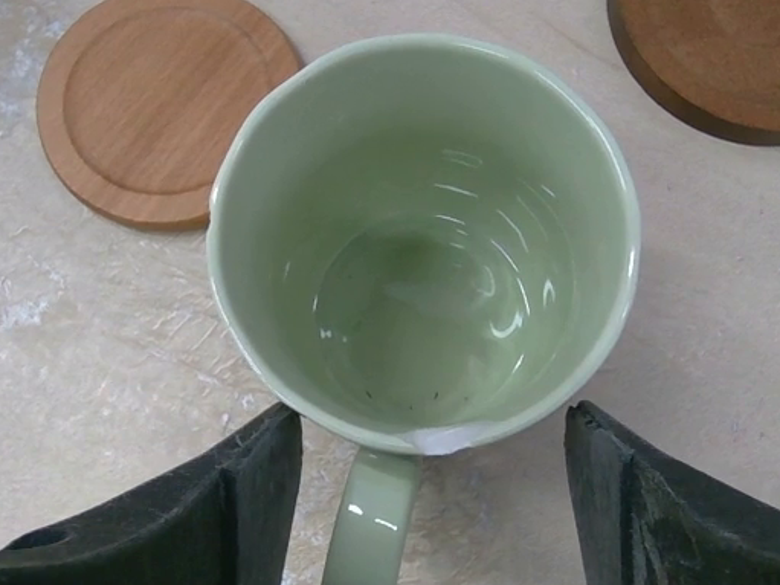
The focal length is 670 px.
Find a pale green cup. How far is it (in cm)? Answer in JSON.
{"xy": [425, 229], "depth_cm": 19.7}
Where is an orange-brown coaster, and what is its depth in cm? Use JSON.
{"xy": [762, 49], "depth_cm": 23.3}
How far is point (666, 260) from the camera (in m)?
0.225
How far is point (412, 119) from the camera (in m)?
0.160
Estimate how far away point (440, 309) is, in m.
0.210
